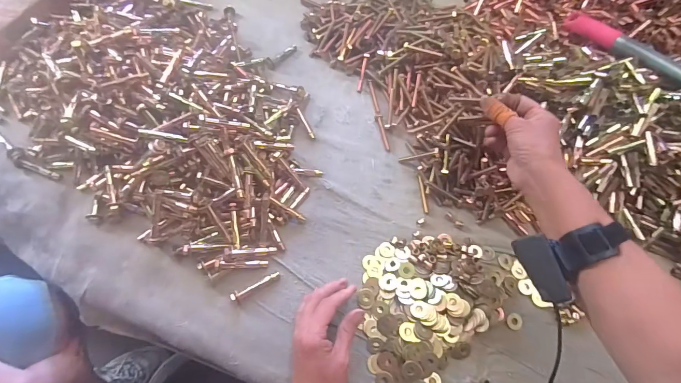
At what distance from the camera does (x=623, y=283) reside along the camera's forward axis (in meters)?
0.323

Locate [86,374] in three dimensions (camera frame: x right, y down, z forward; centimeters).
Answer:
(-45.0, 32.4, 63.2)

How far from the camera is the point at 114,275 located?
1.517 ft

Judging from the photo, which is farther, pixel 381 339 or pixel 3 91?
pixel 3 91

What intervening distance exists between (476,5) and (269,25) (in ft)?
1.264

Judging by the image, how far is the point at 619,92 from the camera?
1.588 ft

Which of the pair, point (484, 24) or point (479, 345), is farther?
point (484, 24)

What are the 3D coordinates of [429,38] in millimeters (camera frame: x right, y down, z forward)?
(139, -239, 556)

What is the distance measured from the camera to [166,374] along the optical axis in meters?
0.696

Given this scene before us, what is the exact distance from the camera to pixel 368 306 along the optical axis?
1.532 ft

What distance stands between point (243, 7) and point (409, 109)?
377 mm

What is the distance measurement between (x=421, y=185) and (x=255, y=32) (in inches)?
16.03

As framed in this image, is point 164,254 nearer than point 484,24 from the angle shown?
Yes

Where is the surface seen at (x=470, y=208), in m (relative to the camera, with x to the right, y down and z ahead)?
(0.189, 0.025, 0.521)

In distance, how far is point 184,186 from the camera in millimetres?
484

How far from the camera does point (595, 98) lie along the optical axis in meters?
0.489

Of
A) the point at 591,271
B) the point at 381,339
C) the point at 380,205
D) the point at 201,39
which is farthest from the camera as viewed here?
the point at 201,39

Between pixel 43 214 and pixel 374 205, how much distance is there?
0.454 meters

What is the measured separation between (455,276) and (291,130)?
0.325 meters

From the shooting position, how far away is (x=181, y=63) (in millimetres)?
500

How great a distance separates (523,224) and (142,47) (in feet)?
1.946

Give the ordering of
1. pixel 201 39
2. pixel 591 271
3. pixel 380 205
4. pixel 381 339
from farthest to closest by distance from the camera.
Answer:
pixel 201 39 → pixel 380 205 → pixel 381 339 → pixel 591 271

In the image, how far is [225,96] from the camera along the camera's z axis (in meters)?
0.515
